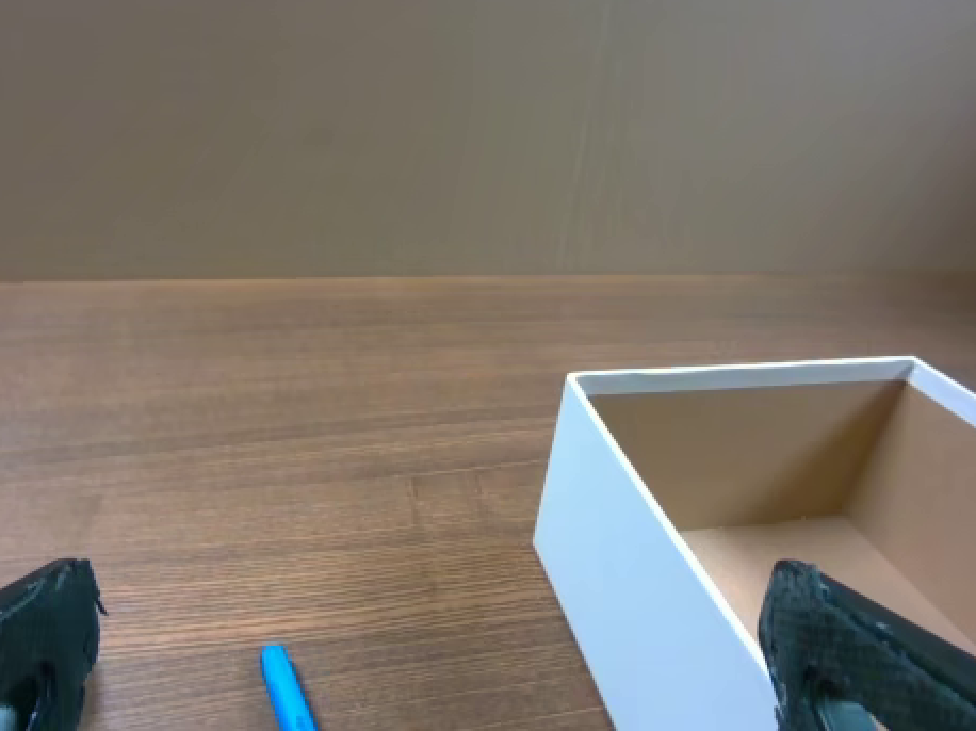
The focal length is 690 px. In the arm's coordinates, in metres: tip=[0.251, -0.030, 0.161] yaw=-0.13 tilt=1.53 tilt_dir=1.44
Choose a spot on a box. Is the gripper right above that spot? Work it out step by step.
Box: at (842, 465)
Spot straight below the gripper: below the picture
Offset right in the picture ≈ 0.226 m
Offset up in the picture ≈ 0.221 m
Picture right, in the arm's axes = (cos(yaw), sin(yaw)) = (cos(-0.13), sin(-0.13)) = (0.992, -0.130)
Picture up, in the arm's axes = (-sin(yaw), cos(yaw)) = (0.130, 0.992)
Move = offset right · picture right + offset up · picture up = 0.226 · (0.992, -0.130) + 0.221 · (0.130, 0.992) = (0.253, 0.190) m
Target = tip + move = (0.251, -0.030) + (0.253, 0.190) = (0.504, 0.160) m
Length of the move = √(0.253² + 0.190²) = 0.316 m
Lined up (within 0.02 m)? 0.316 ≥ 0.02, so no
